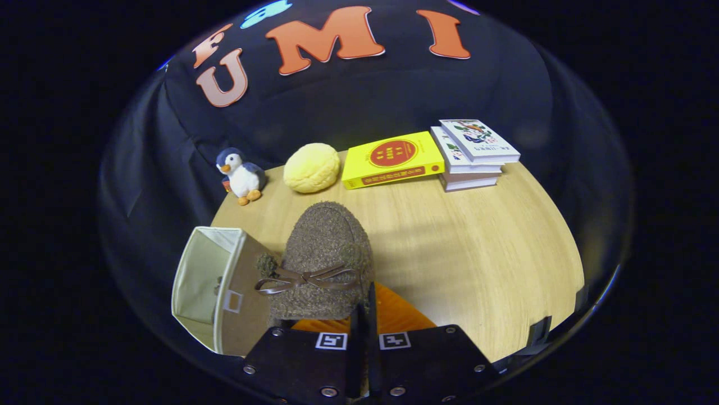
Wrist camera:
**Question:** Locate the penguin plush with one point.
**Answer:** column 241, row 175

**Question:** Where in the image do you see the yellow book, and how far from the camera (in m)?
**Answer:** column 393, row 159, 0.462 meters

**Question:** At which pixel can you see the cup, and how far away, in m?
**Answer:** cup not visible

**Question:** Quick one: depth of the spot at column 395, row 94?
**Answer:** 0.492 meters

**Question:** Estimate the distance between the camera and the spot at column 243, row 275.
**Answer:** 0.216 meters

**Question:** Does the wooden table at column 477, row 264 lie beyond 0.5 meters of the camera? (Y/N)
**Answer:** N

**Question:** Looking at this photo, what's the depth of the yellow round plush?
**Answer:** 0.452 meters

